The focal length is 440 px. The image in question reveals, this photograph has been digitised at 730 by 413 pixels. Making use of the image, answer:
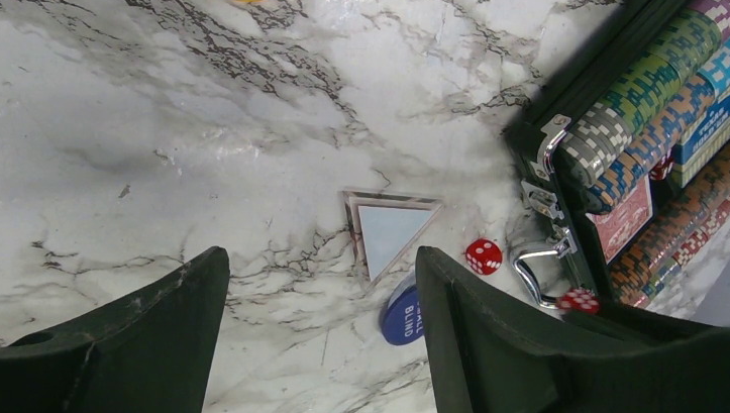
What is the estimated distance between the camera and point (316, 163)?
0.205 m

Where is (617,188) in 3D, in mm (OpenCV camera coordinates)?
(156, -11, 276)

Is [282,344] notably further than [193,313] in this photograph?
Yes

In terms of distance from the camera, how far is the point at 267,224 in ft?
0.677

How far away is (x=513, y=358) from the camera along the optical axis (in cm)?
7.0

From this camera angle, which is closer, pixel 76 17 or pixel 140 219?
pixel 76 17

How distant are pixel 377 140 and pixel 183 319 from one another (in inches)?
5.50

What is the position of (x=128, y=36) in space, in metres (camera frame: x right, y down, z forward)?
(-0.079, -0.057, 0.142)

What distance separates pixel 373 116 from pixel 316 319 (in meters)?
0.122

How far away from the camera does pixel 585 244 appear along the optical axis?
31.4 centimetres

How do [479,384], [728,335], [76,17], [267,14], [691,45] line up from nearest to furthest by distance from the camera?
[728,335] → [479,384] → [76,17] → [267,14] → [691,45]

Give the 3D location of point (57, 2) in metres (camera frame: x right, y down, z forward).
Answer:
(-0.094, -0.062, 0.127)

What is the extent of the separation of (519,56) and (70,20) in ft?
0.695

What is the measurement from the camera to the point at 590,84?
9.76 inches

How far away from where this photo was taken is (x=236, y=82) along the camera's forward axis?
0.550 feet

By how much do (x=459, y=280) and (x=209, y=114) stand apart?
0.116 metres

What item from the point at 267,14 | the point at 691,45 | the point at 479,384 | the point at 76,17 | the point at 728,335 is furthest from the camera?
the point at 691,45

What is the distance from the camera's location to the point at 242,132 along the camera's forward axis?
0.179 m

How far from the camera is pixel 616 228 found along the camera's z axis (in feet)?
1.159

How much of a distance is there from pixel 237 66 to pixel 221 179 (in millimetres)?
48

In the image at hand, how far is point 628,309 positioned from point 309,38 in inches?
9.52

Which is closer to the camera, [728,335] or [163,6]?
[728,335]

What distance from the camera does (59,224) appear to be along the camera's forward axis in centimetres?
15.7
